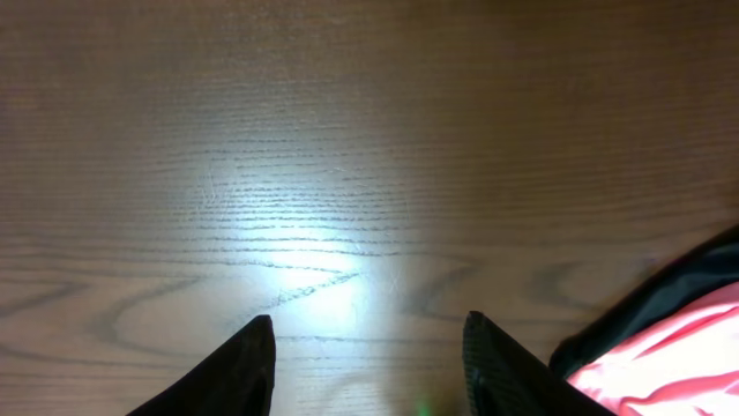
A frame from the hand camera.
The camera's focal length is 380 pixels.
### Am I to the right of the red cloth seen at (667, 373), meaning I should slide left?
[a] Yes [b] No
b

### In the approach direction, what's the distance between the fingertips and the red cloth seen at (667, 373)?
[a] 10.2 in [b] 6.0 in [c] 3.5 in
b

